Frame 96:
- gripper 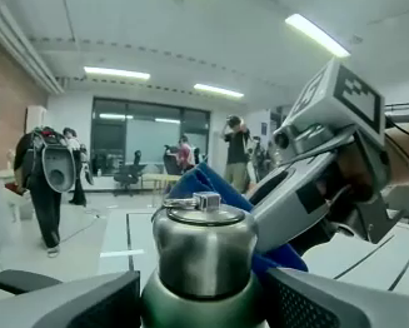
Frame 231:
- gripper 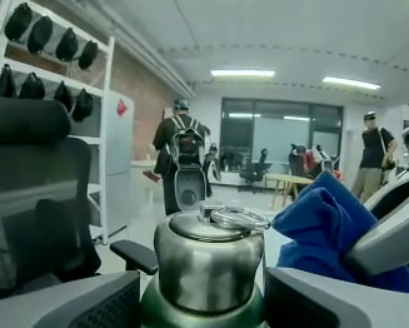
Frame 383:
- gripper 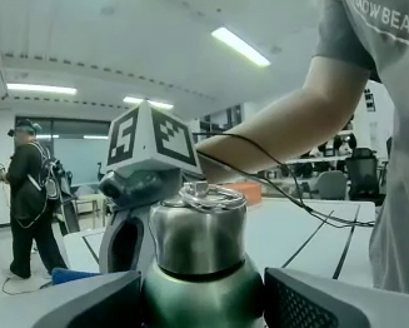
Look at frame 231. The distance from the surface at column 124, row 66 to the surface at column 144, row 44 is 0.49 m.
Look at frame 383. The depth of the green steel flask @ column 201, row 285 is 0.08 m.
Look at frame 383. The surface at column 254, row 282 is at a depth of 0.09 m.
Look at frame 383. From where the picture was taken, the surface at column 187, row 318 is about 0.08 m away.
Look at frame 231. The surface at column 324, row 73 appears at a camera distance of 3.47 m.
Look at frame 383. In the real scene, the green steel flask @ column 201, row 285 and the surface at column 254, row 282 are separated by 0.03 m, point to point.
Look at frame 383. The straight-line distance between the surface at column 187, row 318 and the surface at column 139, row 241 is 0.08 m.
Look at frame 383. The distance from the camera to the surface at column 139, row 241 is 0.14 m.
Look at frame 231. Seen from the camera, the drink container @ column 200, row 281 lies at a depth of 0.08 m.
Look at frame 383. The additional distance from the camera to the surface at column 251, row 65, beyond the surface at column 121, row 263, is 3.22 m.
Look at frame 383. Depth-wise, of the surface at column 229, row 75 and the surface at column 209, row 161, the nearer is the surface at column 209, row 161.
